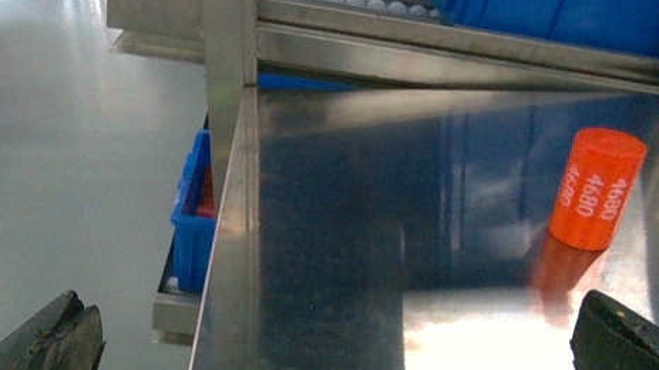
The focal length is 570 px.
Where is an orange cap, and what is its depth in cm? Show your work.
Position in the image: (605, 155)
Opposite edges: (576, 246), (615, 131)
Span in the image = √((615 - 576)² + (246 - 131)²) = 121 px
True span ≈ 9.1 cm
Depth = focal length × true span / span in the image = 570 × 9.1 / 121 = 42.9 cm
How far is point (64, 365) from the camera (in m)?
0.09
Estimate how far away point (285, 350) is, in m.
0.34
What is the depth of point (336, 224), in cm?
46.7
